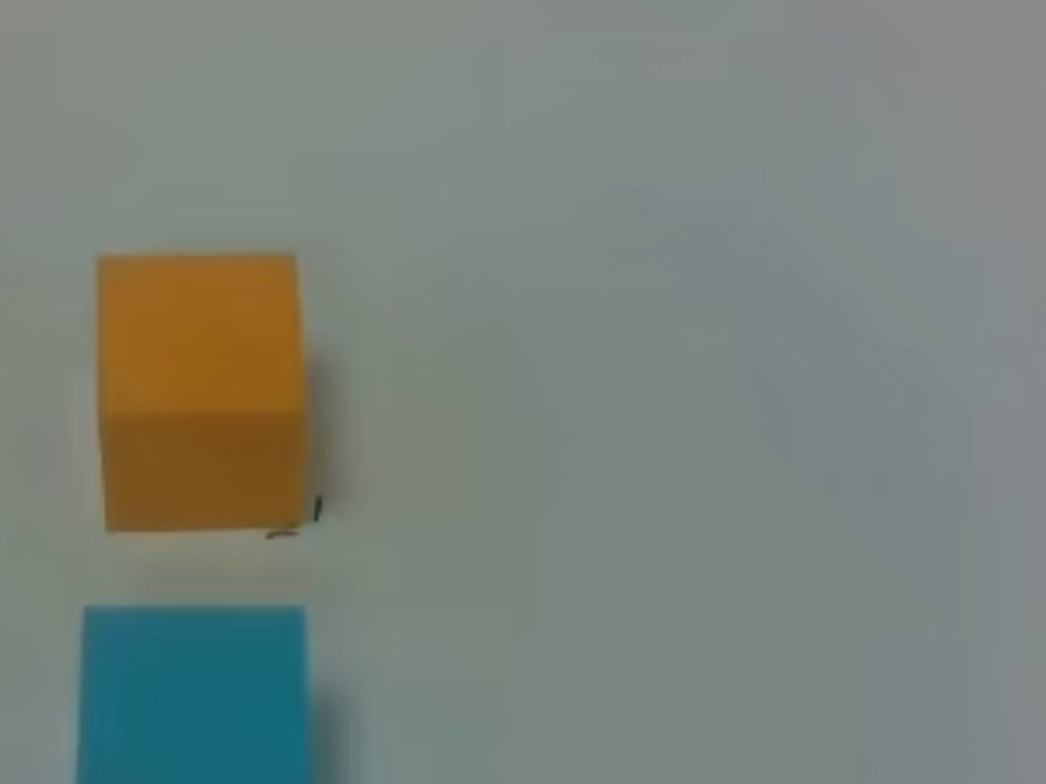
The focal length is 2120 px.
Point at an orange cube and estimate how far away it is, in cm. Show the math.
Location: (201, 358)
Edge pixels: (202, 257), (202, 526)
Size in the image = 526 − 257 = 269 px
Actual size ≈ 5.5 cm
Distance from the camera = focal length × actual size / size in the image = 2120 × 5.5 / 269 = 43.3 cm
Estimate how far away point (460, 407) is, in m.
0.463
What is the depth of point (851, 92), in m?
0.521
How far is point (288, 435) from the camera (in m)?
0.416
